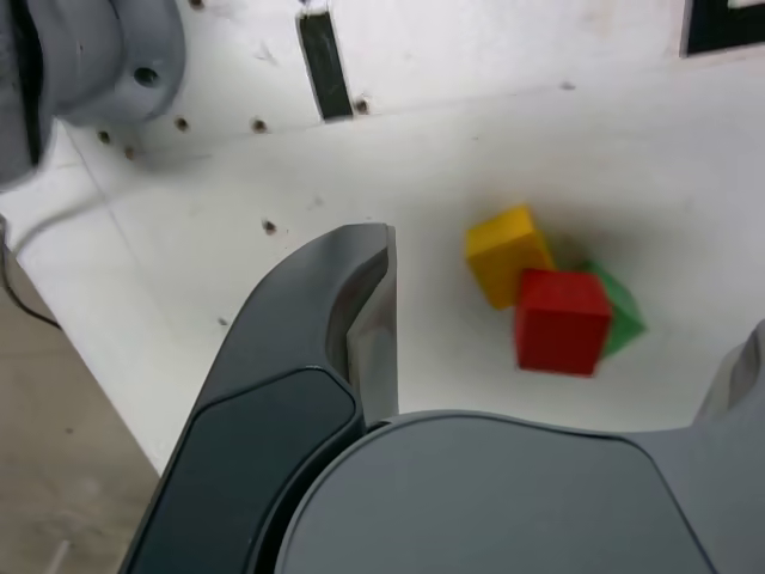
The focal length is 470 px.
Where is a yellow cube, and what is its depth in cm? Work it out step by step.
Pixel: (506, 245)
Opposite edges: (475, 275), (543, 239)
Apparent size = sqrt((543 - 475)**2 + (275 - 239)**2) = 77 px
Physical size ~ 4.2 cm
Distance = focal length * physical size / apparent size = 470 * 4.2 / 77 = 25.6 cm
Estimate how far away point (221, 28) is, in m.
0.251
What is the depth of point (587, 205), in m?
0.265
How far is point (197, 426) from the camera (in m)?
0.070
